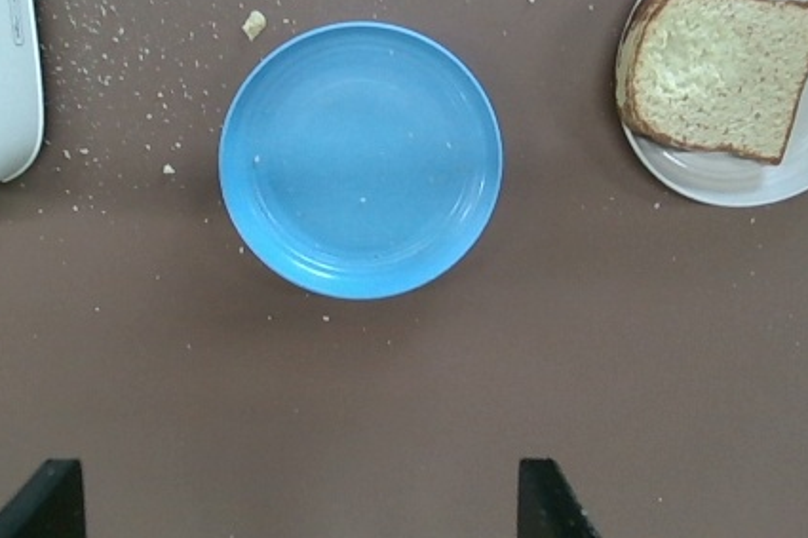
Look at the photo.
<question>Which is the narrower of the two in the real world, the top slice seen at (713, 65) or the blue plate seen at (358, 160)?</question>
<answer>top slice</answer>
<question>If the top slice stays put, which way does the blue plate seen at (358, 160) go to reach it, right or left?</question>
<answer>right</answer>
<question>The top slice won't move. To reach it, does the blue plate seen at (358, 160) go up or down in the image?</question>
<answer>up</answer>
